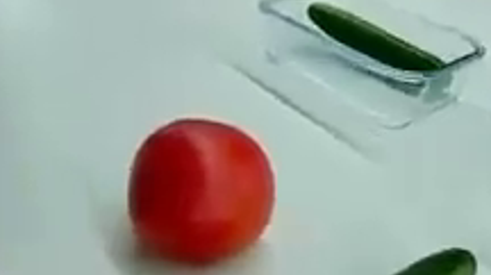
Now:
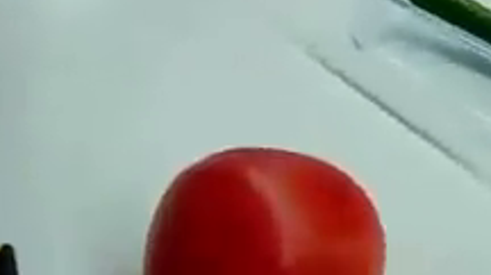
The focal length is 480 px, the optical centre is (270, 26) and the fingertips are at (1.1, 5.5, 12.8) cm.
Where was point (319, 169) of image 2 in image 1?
[235, 134]
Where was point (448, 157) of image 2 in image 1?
[339, 140]
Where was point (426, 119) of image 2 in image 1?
[322, 112]
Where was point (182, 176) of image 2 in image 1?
[151, 140]
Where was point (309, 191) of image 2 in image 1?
[229, 147]
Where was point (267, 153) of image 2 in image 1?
[203, 123]
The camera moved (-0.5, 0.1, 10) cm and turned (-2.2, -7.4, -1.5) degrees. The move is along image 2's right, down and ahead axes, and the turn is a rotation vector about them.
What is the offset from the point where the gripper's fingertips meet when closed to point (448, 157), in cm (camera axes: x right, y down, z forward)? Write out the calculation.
In image 1: (339, 140)
Lens distortion: too large to triangulate
Depth by eye ≈ 24.4 cm
Right of the camera ≈ 9.8 cm
Down from the camera ≈ 7.2 cm
From the fingertips = (right, down, depth) − fingertips = (9.8, 7.2, 24.4) − (1.1, 5.5, 12.8) = (8.7, 1.7, 11.6) cm
Between the fingers? no
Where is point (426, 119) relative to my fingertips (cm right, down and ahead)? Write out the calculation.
In image 1: (322, 112)
Lens distortion: too large to triangulate
Depth by eye ≈ 27.8 cm
Right of the camera ≈ 9.4 cm
Down from the camera ≈ 5.6 cm
From the fingertips = (right, down, depth) − fingertips = (9.4, 5.6, 27.8) − (1.1, 5.5, 12.8) = (8.3, 0.1, 15.0) cm
Between the fingers? no
